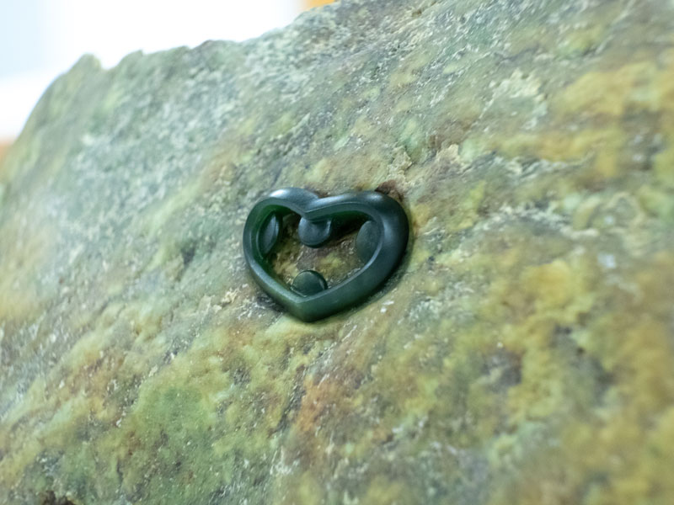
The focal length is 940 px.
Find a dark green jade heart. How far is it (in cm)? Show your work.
Location: (318, 233)
Opposite edges: (245, 257), (407, 235)
Size in pixels = √((407 − 245)² + (257 − 235)²) = 163 px
Actual size ≈ 3.0 cm
Depth = focal length × actual size / size in pixels = 940 × 3.0 / 163 = 17.3 cm
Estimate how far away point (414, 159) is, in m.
0.174
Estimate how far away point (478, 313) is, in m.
0.150
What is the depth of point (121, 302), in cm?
20.5
